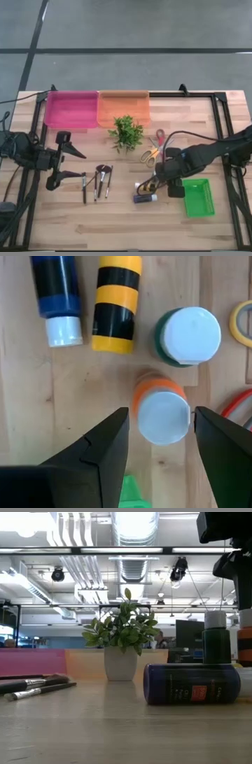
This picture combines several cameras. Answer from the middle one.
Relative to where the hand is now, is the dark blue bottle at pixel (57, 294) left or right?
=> left
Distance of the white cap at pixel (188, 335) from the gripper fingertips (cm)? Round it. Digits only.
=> 4
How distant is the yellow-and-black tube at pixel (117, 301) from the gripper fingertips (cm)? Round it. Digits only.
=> 10
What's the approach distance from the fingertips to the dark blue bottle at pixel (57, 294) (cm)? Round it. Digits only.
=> 8
